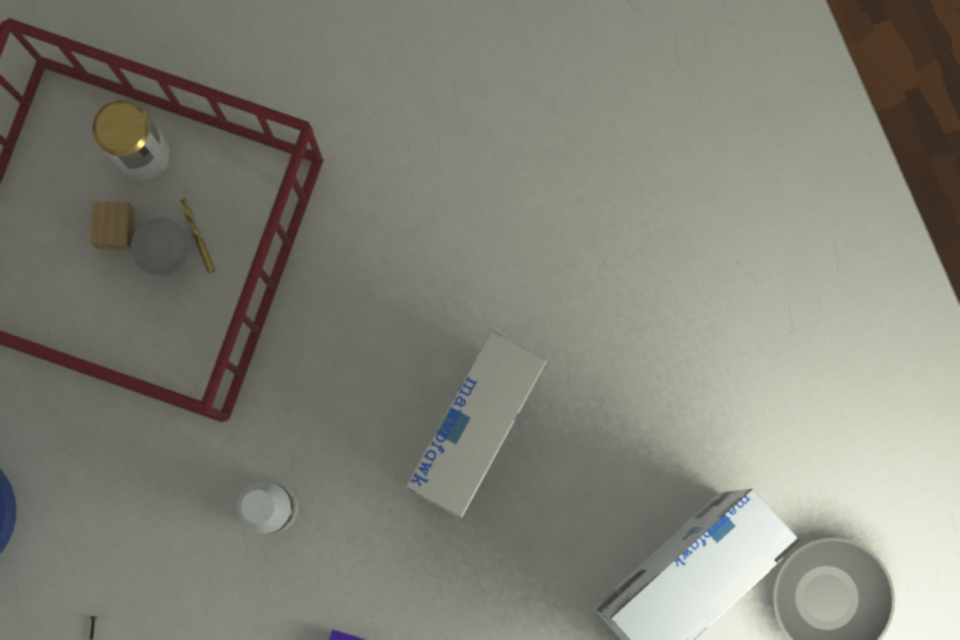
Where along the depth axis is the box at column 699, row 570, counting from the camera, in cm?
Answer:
about 165 centimeters
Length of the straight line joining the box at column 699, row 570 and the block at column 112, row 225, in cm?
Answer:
about 66 centimeters
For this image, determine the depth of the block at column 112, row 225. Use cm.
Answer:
about 185 centimeters
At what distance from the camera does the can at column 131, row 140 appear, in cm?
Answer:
about 176 centimeters
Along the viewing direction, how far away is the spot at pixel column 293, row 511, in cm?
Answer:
about 181 centimeters
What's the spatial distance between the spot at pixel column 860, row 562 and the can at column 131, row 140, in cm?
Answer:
about 80 centimeters
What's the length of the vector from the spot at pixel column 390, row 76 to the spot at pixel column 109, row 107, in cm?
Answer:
about 30 centimeters
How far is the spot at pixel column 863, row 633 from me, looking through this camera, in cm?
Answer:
about 183 centimeters
